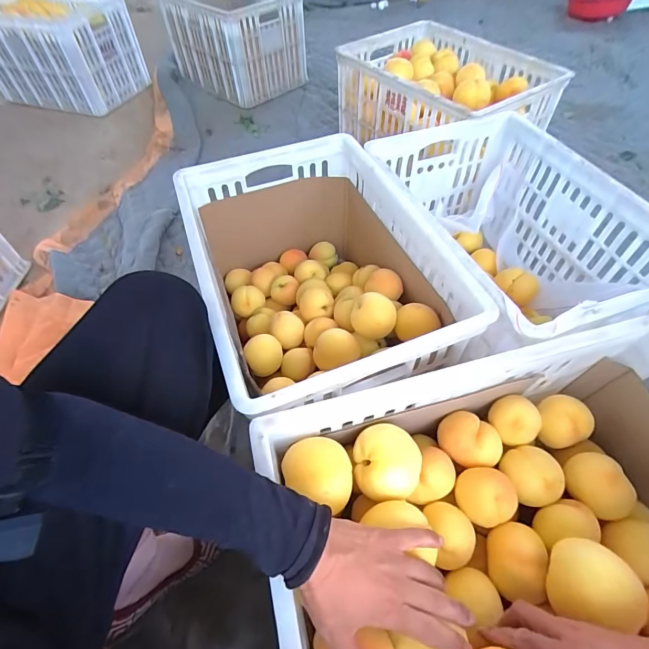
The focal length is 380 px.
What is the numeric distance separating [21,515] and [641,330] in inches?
25.21

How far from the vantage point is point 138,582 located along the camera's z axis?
499mm

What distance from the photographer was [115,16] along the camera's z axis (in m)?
1.387

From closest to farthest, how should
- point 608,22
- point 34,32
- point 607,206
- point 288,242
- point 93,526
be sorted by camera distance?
point 93,526
point 607,206
point 288,242
point 34,32
point 608,22

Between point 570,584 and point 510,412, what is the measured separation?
190mm

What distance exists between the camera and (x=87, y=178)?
1.318 m

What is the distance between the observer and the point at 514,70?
0.999 metres

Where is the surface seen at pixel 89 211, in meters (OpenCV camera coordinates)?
(-0.698, -0.338, 1.137)

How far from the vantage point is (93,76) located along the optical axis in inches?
56.32

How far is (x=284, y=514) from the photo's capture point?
1.044 ft

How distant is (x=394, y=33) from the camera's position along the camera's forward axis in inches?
44.31

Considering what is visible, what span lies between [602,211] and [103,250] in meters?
1.124

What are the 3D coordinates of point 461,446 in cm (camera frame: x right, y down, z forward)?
(17.6, 15.6, 49.3)

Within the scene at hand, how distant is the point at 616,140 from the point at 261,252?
1234 millimetres

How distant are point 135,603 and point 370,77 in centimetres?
111.9

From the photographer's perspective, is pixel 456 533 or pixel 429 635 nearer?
pixel 429 635

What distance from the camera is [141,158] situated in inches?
50.00

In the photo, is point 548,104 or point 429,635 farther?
point 548,104

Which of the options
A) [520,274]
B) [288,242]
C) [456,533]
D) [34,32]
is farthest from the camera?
[34,32]

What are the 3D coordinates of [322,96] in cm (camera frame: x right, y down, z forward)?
(-0.6, -96.2, 160.0)

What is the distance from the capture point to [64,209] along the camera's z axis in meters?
1.162

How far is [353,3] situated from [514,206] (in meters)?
2.155

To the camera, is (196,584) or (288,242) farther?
(288,242)
